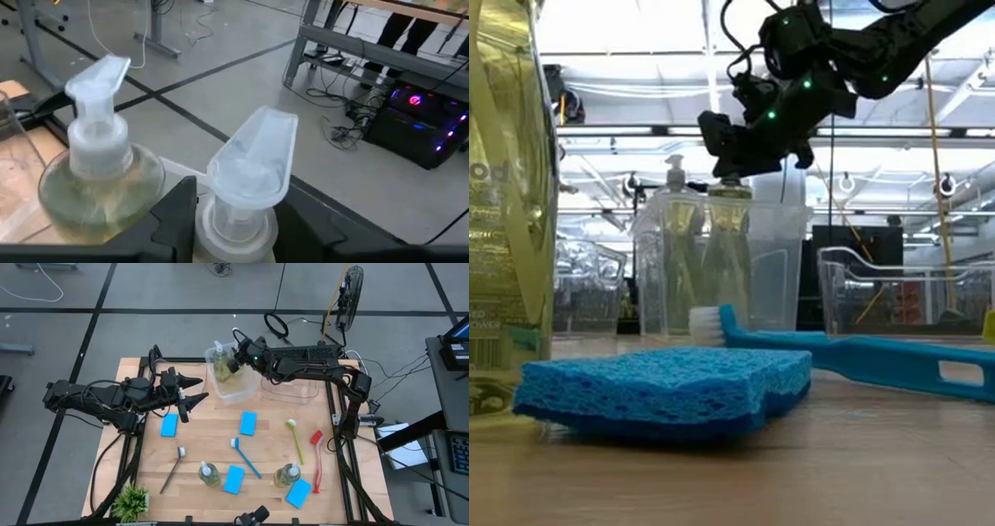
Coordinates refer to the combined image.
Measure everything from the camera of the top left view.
**Which ways, and how much each, should the gripper shift so its fingertips land on the yellow-green soap bottle near column 238, row 241?**
The fingertips will meet the yellow-green soap bottle near column 238, row 241 after a gripper-frame move of 0.1 centimetres to the right, 0.1 centimetres down and 3.1 centimetres back.

